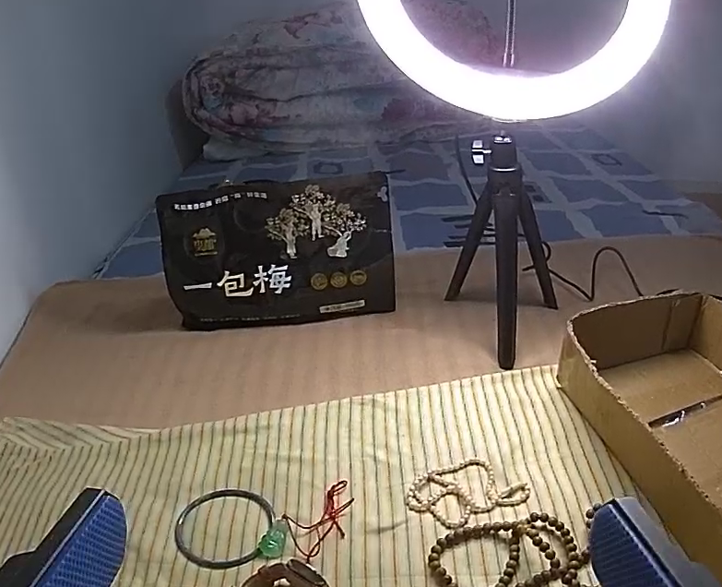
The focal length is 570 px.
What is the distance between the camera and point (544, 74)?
43.0 cm

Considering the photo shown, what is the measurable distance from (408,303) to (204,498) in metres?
0.319

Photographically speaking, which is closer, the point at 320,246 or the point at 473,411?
the point at 473,411

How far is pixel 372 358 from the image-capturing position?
53.3cm

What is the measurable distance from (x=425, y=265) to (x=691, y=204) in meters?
0.544

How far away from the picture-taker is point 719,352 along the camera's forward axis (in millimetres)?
451

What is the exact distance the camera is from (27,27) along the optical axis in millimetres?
613

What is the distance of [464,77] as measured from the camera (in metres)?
0.447

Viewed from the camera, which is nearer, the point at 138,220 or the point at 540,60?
the point at 540,60

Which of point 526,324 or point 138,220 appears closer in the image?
point 526,324

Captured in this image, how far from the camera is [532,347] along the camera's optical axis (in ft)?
1.744

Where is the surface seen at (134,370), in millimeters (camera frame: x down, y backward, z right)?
(75, -535, -227)

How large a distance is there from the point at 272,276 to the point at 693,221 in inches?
26.36

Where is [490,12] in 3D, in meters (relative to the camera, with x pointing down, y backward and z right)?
(-0.832, -1.505, 0.379)

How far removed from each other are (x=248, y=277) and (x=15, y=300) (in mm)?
311

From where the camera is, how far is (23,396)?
0.502m

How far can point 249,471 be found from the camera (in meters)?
0.412
